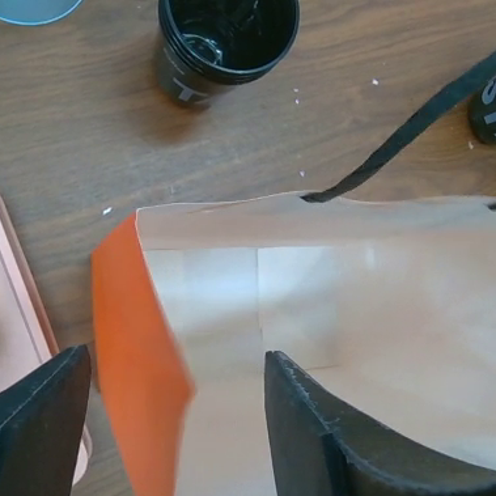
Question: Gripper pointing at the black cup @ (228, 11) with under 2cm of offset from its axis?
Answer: No

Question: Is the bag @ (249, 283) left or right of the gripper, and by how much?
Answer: 4.6cm right

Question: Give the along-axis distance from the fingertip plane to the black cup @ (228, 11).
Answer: About 31.7cm

